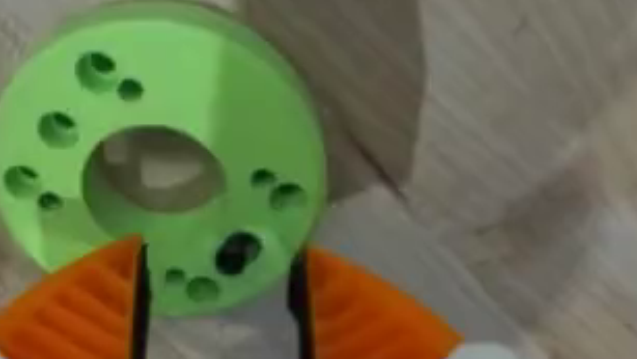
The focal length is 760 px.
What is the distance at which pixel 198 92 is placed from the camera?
0.586 ft

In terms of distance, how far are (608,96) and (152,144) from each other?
11.9cm

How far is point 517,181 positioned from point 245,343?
3.83 inches

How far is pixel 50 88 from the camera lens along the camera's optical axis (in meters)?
0.18

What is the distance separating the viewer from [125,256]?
15.9cm

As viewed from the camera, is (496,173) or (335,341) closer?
(335,341)

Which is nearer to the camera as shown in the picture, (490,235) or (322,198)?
(322,198)

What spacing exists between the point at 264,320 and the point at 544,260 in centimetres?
8.5

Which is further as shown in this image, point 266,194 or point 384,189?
point 384,189

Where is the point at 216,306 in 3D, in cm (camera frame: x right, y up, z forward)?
(-3.0, -3.7, 21.9)

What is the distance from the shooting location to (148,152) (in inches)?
8.10

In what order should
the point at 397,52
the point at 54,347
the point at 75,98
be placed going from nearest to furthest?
the point at 54,347 → the point at 75,98 → the point at 397,52

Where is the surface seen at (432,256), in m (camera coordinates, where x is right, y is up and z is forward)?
(0.033, -0.023, 0.230)

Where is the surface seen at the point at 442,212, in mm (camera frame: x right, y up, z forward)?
(35, -10, 223)

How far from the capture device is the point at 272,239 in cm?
20.1

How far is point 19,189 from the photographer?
0.629ft

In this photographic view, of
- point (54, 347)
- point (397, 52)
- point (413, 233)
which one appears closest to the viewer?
point (54, 347)

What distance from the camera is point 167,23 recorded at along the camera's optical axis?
0.17 m

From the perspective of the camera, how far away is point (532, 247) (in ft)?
0.76

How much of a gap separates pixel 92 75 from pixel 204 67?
0.03 metres

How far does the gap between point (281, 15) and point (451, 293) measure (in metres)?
0.10

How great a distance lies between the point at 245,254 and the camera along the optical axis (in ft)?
0.68

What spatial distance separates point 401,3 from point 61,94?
3.35 inches
